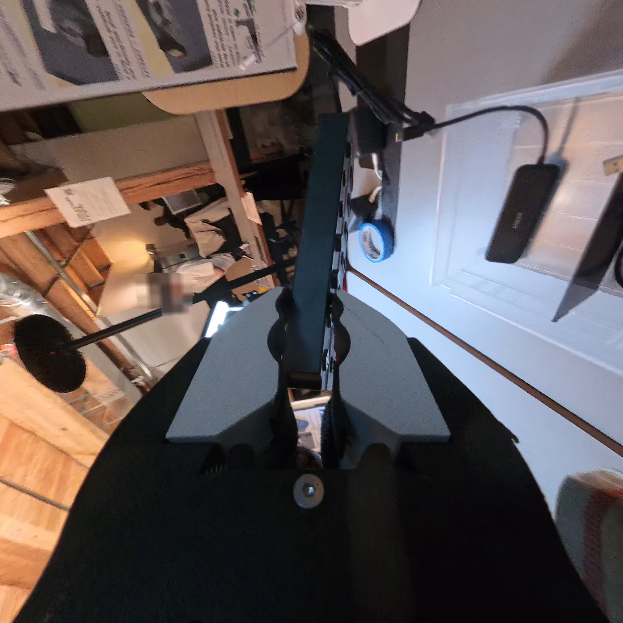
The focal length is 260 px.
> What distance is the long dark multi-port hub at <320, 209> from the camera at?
0.145 meters.
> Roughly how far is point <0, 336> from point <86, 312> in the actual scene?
1.678 meters.
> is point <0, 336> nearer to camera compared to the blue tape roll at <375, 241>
No.
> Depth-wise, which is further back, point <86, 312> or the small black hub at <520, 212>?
Point <86, 312>.
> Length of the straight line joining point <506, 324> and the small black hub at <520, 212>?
0.174 meters.
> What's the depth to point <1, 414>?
2.574 meters.
